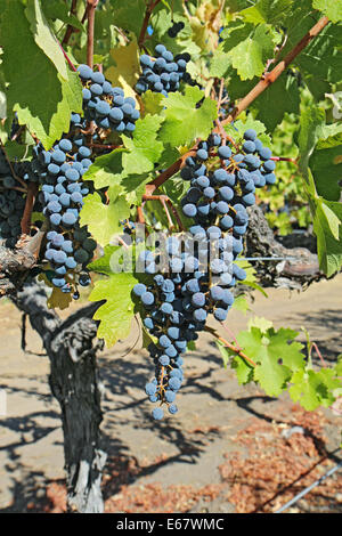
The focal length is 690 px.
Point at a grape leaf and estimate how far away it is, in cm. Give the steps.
Position in the image: (114, 307)
Edge pixels: (111, 346), (116, 274)
Size in pixels = √((116 - 111)² + (346 - 274)²) = 72 px
Actual size ≈ 5.6 cm
Distance from the camera = focal length · actual size / size in pixels = 690 · 5.6 / 72 = 53.7 cm
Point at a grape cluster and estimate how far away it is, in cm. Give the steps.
Position in the image: (202, 254)
Edge pixels: (154, 416), (250, 129)
Size in pixels = √((250 - 154)² + (416 - 129)²) = 303 px
Actual size ≈ 22.4 cm
Distance from the camera = focal length · actual size / size in pixels = 690 · 22.4 / 303 = 51.0 cm
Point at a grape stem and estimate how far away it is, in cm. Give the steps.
Position in the image: (244, 99)
Edge pixels: (146, 193), (328, 19)
Size in pixels = √((328 - 146)² + (193 - 19)²) = 252 px
Actual size ≈ 19.4 cm
Distance from the camera = focal length · actual size / size in pixels = 690 · 19.4 / 252 = 53.1 cm
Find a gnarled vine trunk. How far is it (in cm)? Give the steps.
Position in the image: (72, 394)
Edge pixels: (40, 286), (95, 512)
Size in pixels = √((95 - 40)² + (512 - 286)²) = 233 px
Actual size ≈ 38.5 cm
Distance from the camera = focal length · actual size / size in pixels = 690 · 38.5 / 233 = 114.0 cm
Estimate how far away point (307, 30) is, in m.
0.544
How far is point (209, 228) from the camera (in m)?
0.509
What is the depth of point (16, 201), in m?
0.617
